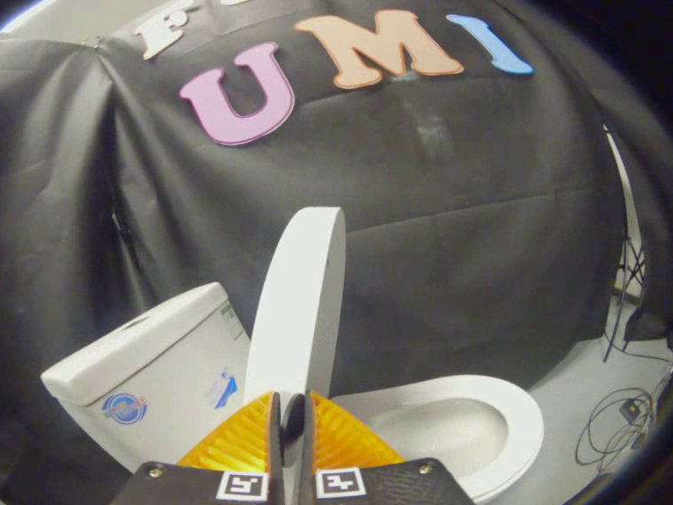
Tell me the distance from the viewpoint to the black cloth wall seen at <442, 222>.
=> 52.4 cm
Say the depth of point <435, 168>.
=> 50.7 cm
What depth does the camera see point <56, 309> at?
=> 39.2 cm
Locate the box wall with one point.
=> No box wall in view, so I can't say.
